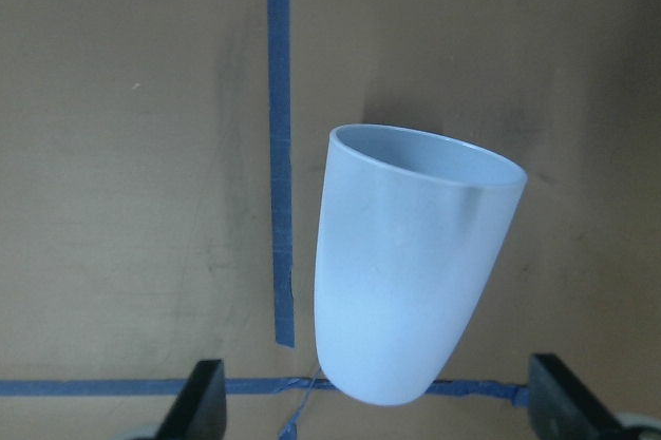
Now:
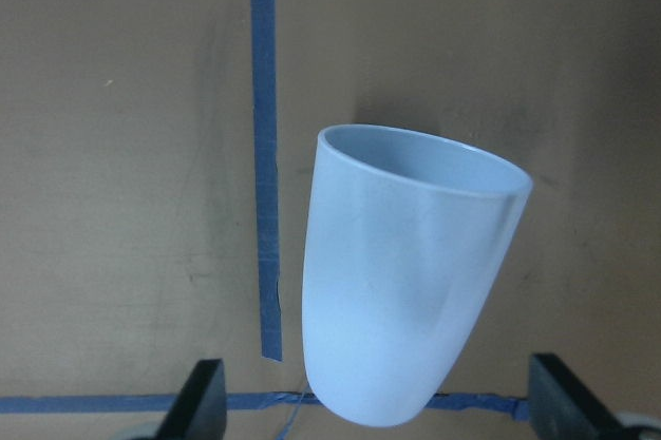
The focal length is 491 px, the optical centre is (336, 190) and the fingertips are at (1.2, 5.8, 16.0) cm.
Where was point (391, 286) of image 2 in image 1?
[397, 272]
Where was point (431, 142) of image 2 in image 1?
[434, 141]
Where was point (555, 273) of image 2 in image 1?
[552, 266]
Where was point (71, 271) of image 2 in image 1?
[99, 262]
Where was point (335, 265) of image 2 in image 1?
[346, 252]
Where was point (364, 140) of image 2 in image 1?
[373, 138]
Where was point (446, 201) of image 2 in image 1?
[447, 192]
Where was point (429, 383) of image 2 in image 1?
[432, 364]
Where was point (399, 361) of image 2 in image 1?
[405, 341]
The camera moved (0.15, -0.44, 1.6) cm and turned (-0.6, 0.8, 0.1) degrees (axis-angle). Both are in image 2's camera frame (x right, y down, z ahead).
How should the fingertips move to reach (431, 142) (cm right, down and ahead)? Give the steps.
Same point in image 1: (434, 141)
Lens distortion: small
With the camera's turn undone = (434, 141) rotated by (0.6, -0.8, -0.1) degrees = (427, 136)
Parallax in y = 136 − 142 = -6 px, too small to triangulate
Depth by eye ≈ 21.7 cm
Right of the camera = (x − centre x) × depth ÷ focal length = (431 − 336) × 21.7 ÷ 491 = 4.2 cm
Down from the camera = (y − centre y) × depth ÷ focal length = (142 − 190) × 21.7 ÷ 491 = -2.1 cm
Offset = (right, down, depth) − fingertips = (4.2, -2.1, 21.7) − (1.2, 5.8, 16.0) = (3.0, -7.9, 5.7) cm
Between the fingers? no
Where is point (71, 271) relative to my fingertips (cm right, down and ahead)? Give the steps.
Same point in image 1: (99, 262)
Lens distortion: small
With the camera's turn undone = (99, 262) rotated by (0.6, -0.8, -0.1) degrees = (91, 258)
Parallax in x = 91 − 71 = 20 px
Pixels from centre = 91 − 336 = -245 px
Depth = (focal length × move right − pixels from centre × move ahead) ÷ parallax = (491 × 0.15 − (-245) × 1.6) ÷ 20 = (73.65 − (-392)) ÷ 20 = 465.65 ÷ 20 = 23.3 cm
Right of the camera = (x − centre x) × depth ÷ focal length = (71 − 336) × 23.3 ÷ 491 = -12.6 cm
Down from the camera = (y − centre y) × depth ÷ focal length = (271 − 190) × 23.3 ÷ 491 = 3.8 cm
Offset = (right, down, depth) − fingertips = (-12.6, 3.8, 23.3) − (1.2, 5.8, 16.0) = (-13.8, -2.0, 7.3) cm
Between the fingers? no
